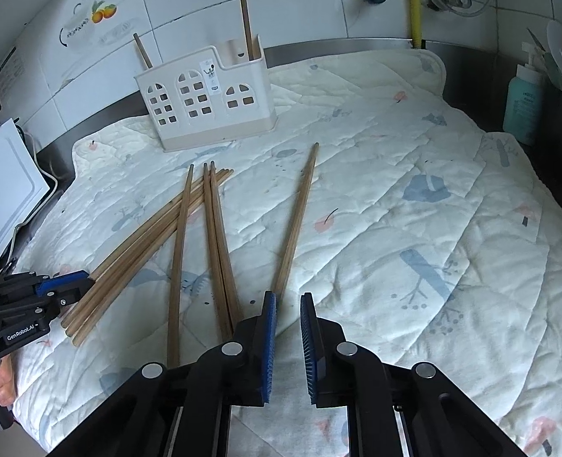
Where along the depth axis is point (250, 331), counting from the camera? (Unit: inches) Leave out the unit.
3.5
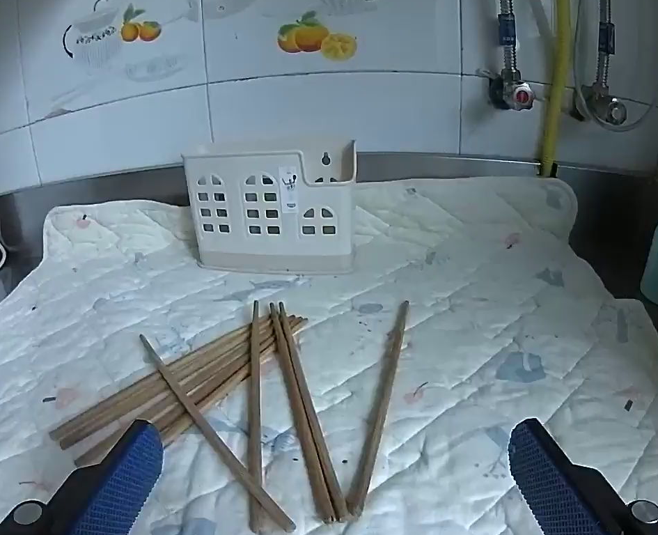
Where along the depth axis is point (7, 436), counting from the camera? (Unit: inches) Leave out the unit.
10.2
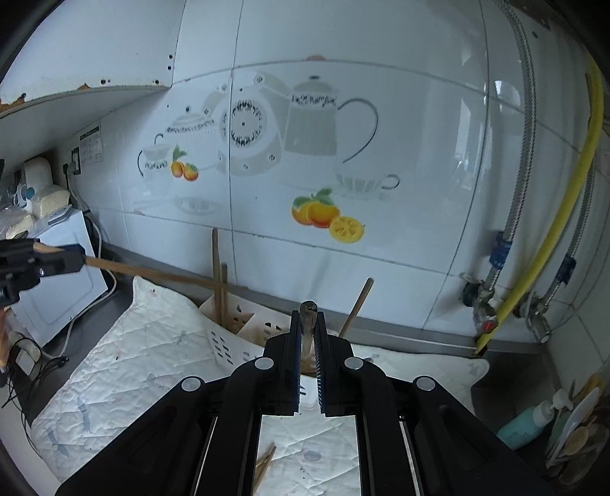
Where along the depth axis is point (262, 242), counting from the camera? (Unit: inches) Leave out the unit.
13.9
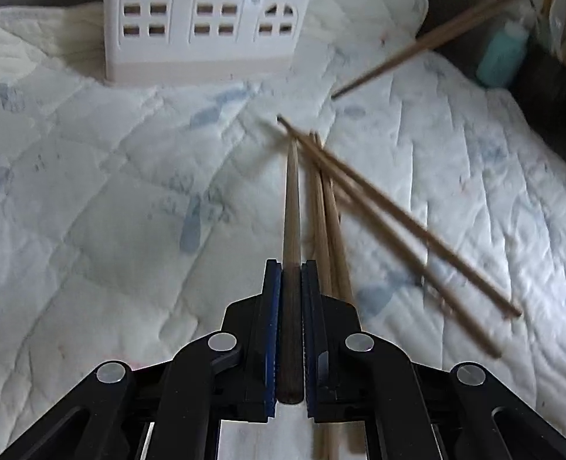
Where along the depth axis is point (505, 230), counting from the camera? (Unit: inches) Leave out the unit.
10.4
